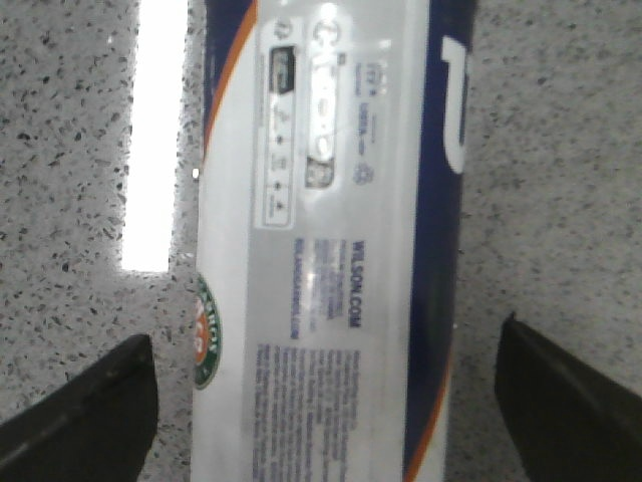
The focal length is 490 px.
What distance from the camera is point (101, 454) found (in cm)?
8.8

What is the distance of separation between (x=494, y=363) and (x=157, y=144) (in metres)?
0.150

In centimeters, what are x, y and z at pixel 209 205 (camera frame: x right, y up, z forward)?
(-1.8, 0.4, 8.3)

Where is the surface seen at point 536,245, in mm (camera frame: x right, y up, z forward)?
(84, -6, 192)

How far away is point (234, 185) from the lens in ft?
0.261

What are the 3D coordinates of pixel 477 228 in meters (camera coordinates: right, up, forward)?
(0.061, 0.000, 0.188)

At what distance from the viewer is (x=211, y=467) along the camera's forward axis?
87 millimetres

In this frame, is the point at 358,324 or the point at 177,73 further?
the point at 177,73

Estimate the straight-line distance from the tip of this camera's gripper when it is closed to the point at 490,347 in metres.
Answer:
0.100

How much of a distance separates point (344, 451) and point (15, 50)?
0.541 feet

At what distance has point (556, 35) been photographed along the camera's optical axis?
0.617ft

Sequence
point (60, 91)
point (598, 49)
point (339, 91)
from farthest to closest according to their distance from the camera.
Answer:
point (598, 49)
point (60, 91)
point (339, 91)

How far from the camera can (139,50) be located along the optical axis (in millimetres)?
170

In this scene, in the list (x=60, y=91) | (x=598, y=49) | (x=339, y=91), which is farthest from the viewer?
(x=598, y=49)

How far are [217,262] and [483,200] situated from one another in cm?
13.3

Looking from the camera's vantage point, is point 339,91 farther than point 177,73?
No

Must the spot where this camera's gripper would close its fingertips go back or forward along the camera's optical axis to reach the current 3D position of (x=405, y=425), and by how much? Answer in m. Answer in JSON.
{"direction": "back", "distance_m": 0.032}

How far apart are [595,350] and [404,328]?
0.153 meters

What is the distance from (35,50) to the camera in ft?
0.546

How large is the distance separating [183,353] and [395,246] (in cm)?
12.2

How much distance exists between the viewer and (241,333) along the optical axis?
0.082m

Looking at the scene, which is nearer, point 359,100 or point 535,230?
point 359,100

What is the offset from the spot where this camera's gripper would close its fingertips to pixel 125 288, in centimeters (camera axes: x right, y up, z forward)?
(-7.0, 1.1, 5.8)

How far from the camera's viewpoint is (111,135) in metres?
0.171

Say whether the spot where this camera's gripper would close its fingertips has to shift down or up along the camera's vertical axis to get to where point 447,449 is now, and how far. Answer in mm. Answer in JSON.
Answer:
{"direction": "down", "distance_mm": 53}

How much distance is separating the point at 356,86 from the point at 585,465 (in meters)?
0.072

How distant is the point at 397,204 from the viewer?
8.0cm
